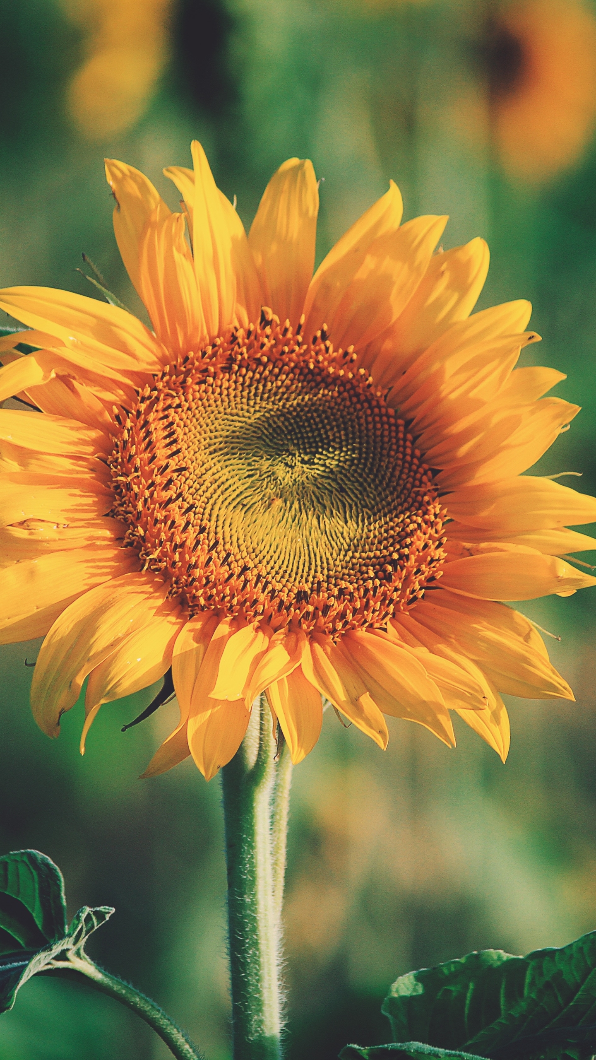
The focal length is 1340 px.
What's the distance to the yellow petal near (211, 248) from the camera position? Reply in plain English. -> Approximately 447 millimetres.
What's the depth to point (236, 519)? Reply in plain English. -> It's 460 millimetres away.
How far does point (388, 617) lie from the point of view of this shot? Reply in plain English. -> Roughly 451 millimetres.
Could you estimate how far point (430, 300) is from the camera? Reply in plain English. -> Close to 450 millimetres.
what depth is point (466, 478) at
Reply in plain English. -> I'd estimate 459 millimetres.
